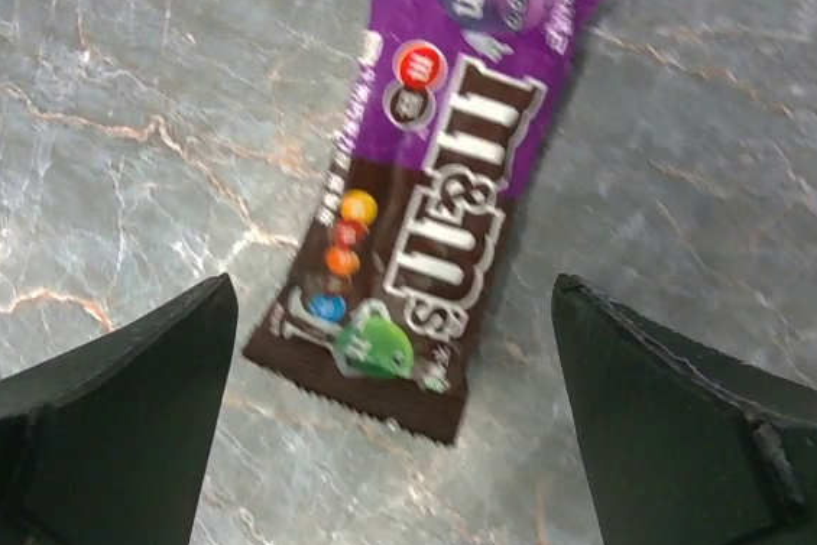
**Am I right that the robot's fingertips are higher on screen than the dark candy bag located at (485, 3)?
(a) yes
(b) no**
b

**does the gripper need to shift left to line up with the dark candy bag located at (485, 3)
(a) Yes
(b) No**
b

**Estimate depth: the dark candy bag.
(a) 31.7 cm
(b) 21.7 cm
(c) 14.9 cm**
c

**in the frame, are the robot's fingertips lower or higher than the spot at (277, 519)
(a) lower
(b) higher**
b

